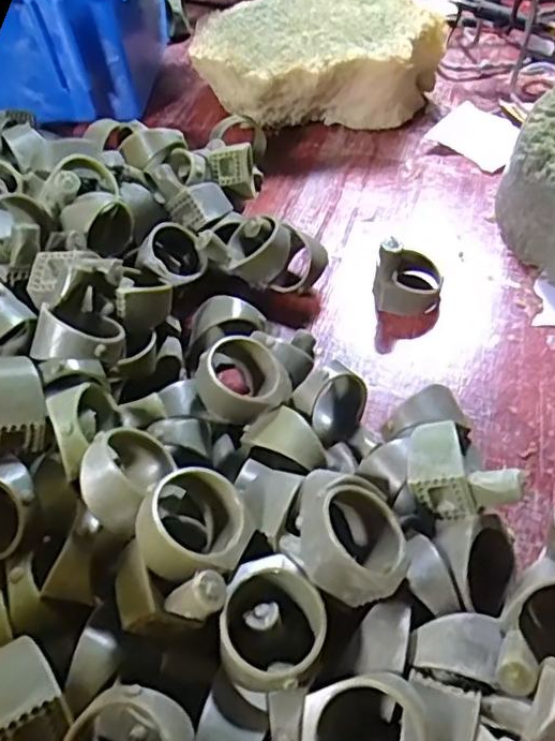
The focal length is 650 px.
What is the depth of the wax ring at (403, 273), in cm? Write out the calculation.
Edge pixels: (393, 238), (393, 316)
Actual span ≈ 2.9 cm
Span in the image = 316 - 238 = 78 px
Distance from the camera = focal length · actual span / span in the image = 650 · 2.9 / 78 = 24.2 cm
